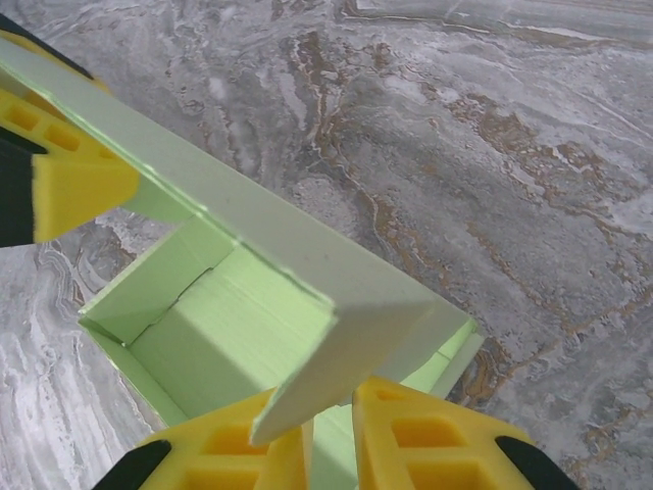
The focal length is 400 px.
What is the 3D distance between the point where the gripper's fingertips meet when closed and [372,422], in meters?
0.03

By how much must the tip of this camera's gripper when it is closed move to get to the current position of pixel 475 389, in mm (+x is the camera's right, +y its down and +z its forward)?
(67, 31, 88)

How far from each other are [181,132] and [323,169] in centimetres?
13.3

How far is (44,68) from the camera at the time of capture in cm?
13.1

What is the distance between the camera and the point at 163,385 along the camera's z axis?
0.693 feet

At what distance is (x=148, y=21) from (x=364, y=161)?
0.32 meters

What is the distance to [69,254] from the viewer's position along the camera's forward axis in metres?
0.28

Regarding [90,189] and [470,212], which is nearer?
[90,189]

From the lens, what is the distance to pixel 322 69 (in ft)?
1.03

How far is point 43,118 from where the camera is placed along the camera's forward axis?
0.13 m

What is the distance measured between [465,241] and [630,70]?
160 millimetres

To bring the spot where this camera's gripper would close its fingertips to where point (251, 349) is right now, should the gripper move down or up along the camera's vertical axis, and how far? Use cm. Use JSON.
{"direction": "down", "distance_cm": 2.0}

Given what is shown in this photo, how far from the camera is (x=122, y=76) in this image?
377 millimetres

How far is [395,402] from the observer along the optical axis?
0.08m

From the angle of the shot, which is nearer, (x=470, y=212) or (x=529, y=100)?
(x=470, y=212)

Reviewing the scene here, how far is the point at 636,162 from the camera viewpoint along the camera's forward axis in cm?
21.7

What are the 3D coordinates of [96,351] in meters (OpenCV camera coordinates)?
(-0.139, 0.064, 0.237)

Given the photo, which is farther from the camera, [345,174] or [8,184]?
[345,174]

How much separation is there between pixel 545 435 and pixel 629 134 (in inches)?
6.93

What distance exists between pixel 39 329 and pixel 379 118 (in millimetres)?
264

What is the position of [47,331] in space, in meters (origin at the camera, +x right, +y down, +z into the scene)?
(-0.179, 0.055, 0.252)

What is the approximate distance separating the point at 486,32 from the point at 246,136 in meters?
0.20

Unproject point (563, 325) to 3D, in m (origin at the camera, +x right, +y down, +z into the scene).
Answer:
(0.111, 0.038, 0.186)

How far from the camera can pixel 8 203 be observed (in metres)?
0.12

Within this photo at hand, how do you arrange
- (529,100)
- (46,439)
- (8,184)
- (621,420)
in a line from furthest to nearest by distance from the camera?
(529,100)
(46,439)
(621,420)
(8,184)

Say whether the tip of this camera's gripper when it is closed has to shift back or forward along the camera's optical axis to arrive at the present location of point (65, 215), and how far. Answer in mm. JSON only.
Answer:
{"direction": "forward", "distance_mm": 42}

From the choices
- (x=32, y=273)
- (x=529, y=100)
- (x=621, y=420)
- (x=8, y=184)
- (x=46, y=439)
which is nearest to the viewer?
(x=8, y=184)
